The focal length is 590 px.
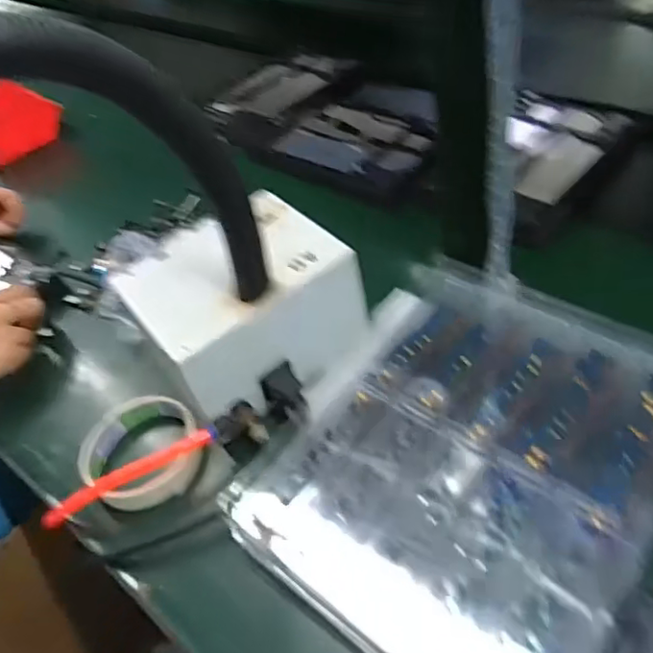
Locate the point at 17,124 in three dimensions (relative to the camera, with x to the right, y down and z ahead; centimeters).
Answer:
(-43.5, -28.7, 85.0)

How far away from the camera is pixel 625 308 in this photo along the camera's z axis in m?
1.312

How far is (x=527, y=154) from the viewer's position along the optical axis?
65.1 cm

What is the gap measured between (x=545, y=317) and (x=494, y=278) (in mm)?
58

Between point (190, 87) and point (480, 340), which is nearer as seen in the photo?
point (480, 340)

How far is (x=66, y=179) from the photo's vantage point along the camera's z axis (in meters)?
0.938

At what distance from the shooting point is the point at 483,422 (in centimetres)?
41.8

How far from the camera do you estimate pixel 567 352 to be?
17.16 inches

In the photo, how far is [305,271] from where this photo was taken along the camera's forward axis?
1.478 ft

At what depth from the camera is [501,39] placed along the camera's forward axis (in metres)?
0.344

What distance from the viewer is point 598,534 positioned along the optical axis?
14.00 inches

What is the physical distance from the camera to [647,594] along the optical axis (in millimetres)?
334

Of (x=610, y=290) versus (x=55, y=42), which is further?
(x=610, y=290)

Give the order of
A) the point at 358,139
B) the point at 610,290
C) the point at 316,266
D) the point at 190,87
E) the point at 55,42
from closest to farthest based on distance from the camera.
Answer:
the point at 55,42 < the point at 316,266 < the point at 358,139 < the point at 610,290 < the point at 190,87

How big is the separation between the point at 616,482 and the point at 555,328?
122mm

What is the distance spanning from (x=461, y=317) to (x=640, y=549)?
208mm

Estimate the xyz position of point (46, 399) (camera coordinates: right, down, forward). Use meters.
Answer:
(-0.255, 0.065, 0.571)

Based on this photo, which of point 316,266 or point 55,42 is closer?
point 55,42

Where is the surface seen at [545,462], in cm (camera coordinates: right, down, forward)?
(14.5, 8.9, 39.0)

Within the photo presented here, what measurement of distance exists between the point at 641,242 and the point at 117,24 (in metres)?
1.826

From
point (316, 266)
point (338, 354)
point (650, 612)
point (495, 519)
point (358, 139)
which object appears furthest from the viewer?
point (358, 139)

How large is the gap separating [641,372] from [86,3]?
7.256 feet

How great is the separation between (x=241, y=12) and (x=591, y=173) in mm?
1323
